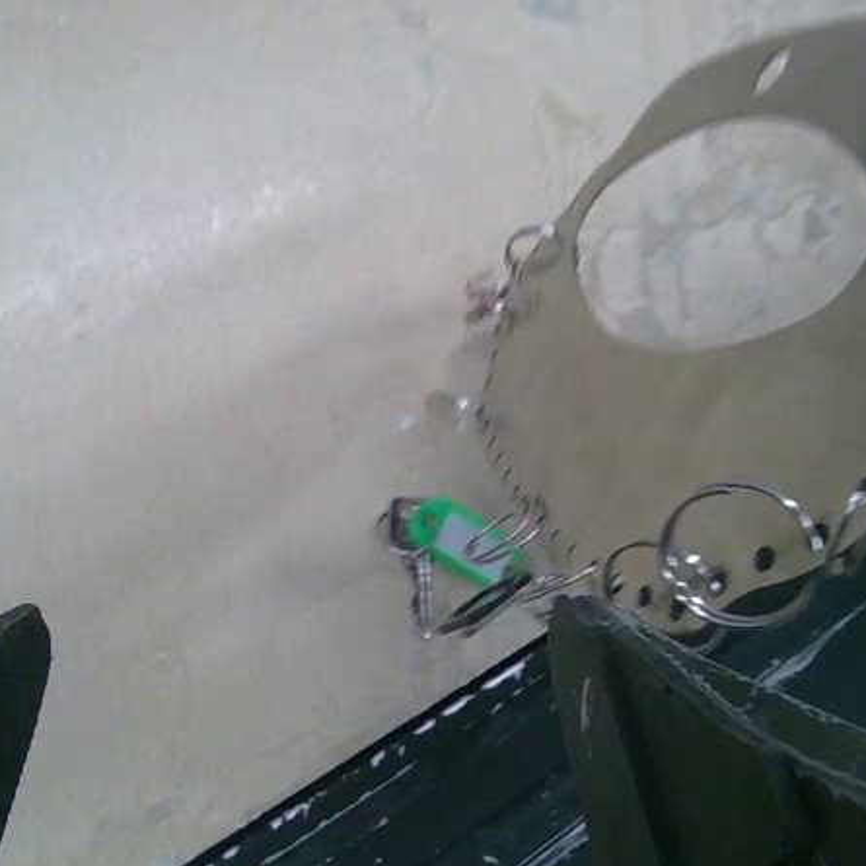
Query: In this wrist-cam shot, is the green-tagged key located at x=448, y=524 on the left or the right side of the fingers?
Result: right
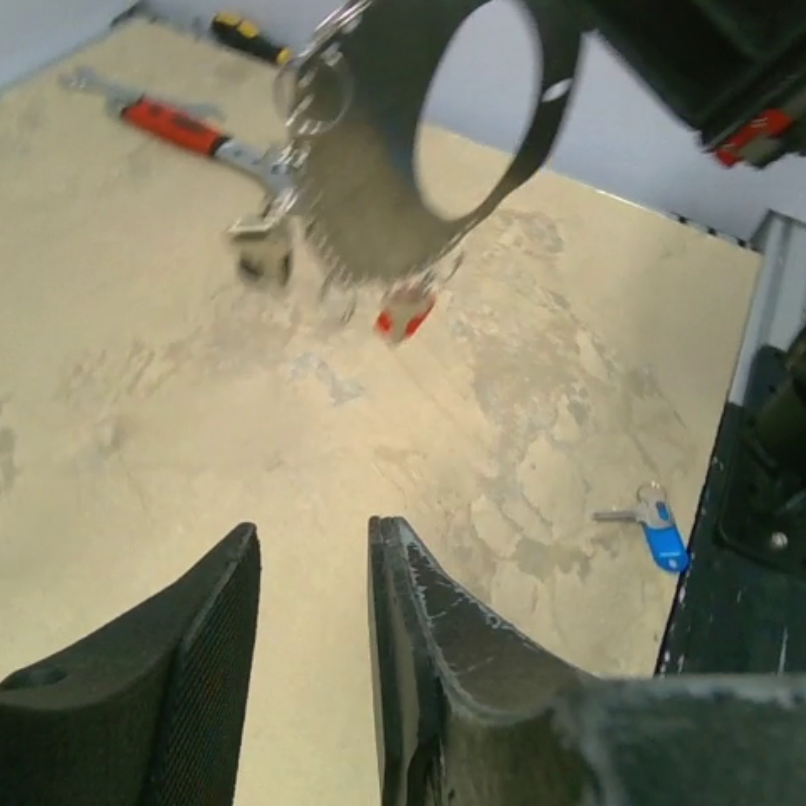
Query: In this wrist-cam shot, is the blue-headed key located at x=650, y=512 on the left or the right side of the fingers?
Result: right
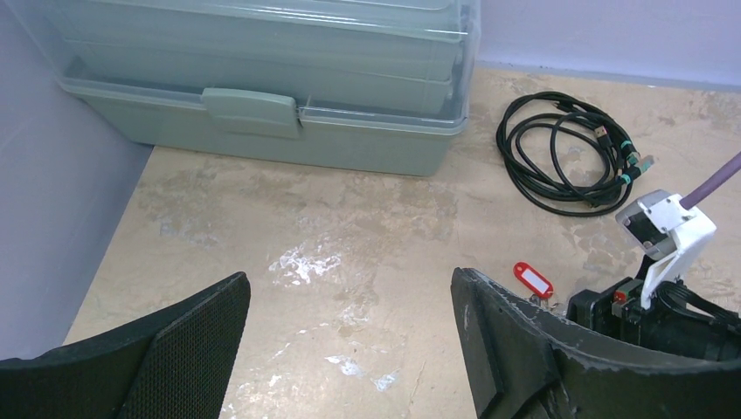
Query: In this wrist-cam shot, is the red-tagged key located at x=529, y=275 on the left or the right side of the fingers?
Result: right
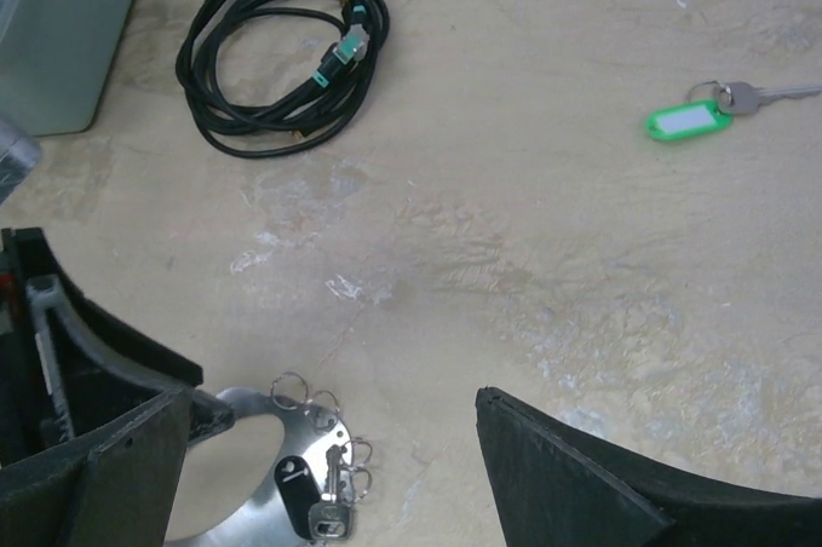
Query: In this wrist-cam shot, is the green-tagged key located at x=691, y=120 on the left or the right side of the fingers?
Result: right
